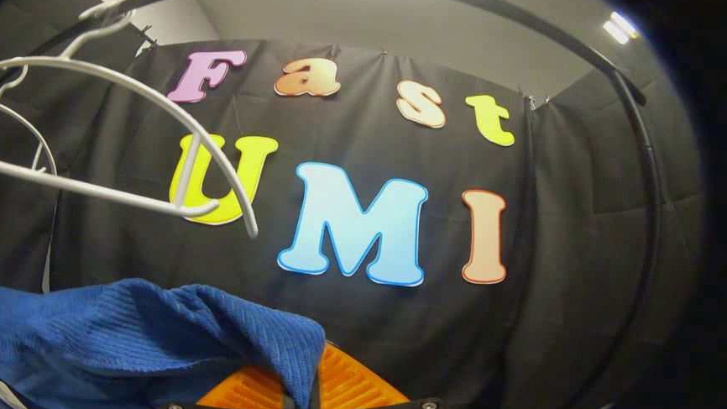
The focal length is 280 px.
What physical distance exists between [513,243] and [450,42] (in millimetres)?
1946

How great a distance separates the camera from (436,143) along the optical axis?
2.596 ft

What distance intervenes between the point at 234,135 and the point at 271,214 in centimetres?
30.5

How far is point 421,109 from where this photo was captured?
33.37 inches

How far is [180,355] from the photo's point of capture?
9.6 centimetres

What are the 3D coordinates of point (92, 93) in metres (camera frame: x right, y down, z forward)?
(-0.998, -0.536, 0.540)

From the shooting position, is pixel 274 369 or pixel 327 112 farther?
pixel 327 112

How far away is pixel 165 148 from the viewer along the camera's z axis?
0.655 m

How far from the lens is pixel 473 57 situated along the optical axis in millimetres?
1850

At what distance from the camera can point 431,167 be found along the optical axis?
751mm

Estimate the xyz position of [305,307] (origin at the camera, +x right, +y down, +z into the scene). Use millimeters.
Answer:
(-123, 269, 561)

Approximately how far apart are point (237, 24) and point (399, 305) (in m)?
2.682

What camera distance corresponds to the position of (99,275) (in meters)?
0.457

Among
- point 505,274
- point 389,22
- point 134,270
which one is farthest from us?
point 389,22

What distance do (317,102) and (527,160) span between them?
30.21 inches

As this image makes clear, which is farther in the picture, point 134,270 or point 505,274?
point 505,274

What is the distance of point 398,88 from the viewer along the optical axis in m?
0.873

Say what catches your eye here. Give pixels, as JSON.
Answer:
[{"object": "garment", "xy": [99, 337]}]
